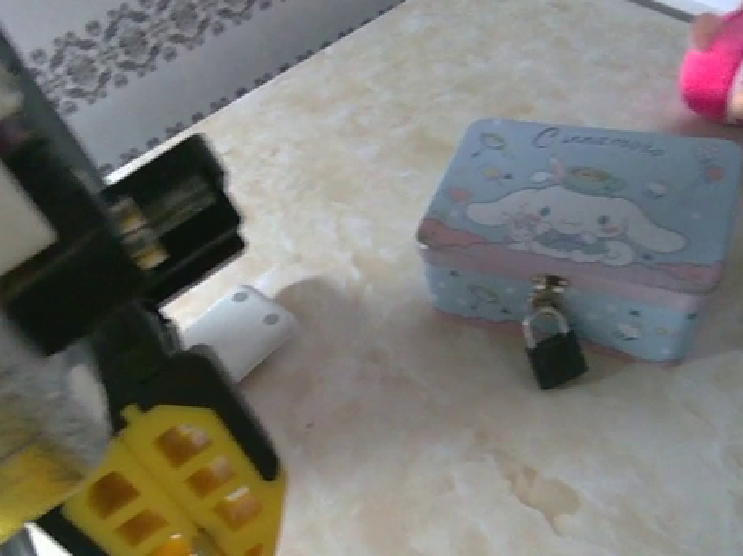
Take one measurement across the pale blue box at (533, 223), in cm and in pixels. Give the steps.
True size ~ 17.6 cm
Edge pixels: (428, 205), (727, 257)
Apparent size = sqrt((727 - 428)**2 + (257 - 205)**2) = 303 px
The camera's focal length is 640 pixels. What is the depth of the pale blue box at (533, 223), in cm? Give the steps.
Depth = focal length * true size / apparent size = 640 * 17.6 / 303 = 37.2 cm
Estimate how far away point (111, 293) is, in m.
0.093
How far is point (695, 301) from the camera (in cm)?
34.4
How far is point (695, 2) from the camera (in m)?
0.585
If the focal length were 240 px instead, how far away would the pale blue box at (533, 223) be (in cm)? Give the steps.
Depth = focal length * true size / apparent size = 240 * 17.6 / 303 = 13.9 cm
